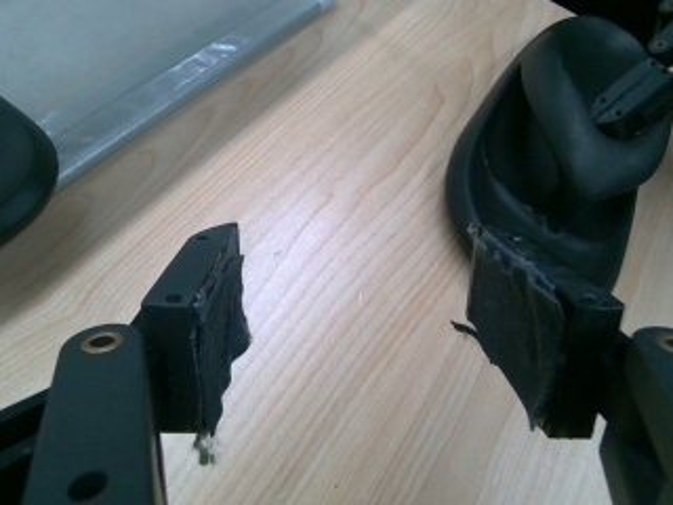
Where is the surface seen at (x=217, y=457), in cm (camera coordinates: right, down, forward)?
(-4.9, 8.4, 18.3)

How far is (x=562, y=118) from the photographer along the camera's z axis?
25.8cm

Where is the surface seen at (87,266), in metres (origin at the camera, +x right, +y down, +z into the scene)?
(-0.119, 0.007, 0.212)

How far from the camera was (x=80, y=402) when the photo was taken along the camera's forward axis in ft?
0.187

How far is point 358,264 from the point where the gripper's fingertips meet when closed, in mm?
134

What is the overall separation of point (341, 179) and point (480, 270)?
178 mm

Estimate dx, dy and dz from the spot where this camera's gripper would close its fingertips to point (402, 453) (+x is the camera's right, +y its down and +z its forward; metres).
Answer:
(0.025, 0.087, 0.090)

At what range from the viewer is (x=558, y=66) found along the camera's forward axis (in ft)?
0.884

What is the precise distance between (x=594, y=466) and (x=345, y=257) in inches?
6.05

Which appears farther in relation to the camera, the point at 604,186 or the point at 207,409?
the point at 604,186

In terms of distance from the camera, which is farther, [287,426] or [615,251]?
[615,251]

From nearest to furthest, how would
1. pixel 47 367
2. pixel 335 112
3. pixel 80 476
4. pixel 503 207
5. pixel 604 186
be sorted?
1. pixel 80 476
2. pixel 47 367
3. pixel 604 186
4. pixel 503 207
5. pixel 335 112

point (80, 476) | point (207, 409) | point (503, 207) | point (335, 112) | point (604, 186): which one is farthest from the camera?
point (335, 112)

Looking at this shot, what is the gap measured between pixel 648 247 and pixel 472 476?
0.198m

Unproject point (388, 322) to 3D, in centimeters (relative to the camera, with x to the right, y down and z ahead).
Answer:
(2.6, 3.6, 23.3)

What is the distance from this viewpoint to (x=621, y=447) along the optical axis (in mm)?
70

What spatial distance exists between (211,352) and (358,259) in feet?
0.564

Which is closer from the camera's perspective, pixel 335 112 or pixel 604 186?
pixel 604 186

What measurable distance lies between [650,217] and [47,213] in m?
0.368

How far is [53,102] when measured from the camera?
0.250m

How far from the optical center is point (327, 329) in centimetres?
22.3

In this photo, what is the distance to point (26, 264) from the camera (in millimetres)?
205

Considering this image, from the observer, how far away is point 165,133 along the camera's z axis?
10.29 inches

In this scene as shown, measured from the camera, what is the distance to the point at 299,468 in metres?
0.189

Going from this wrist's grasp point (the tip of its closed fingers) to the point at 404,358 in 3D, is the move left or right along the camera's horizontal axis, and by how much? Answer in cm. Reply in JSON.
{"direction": "right", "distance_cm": 2.9}

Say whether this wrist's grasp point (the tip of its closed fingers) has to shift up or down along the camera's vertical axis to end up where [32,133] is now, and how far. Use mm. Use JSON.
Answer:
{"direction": "up", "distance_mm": 57}

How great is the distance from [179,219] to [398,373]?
0.135 m
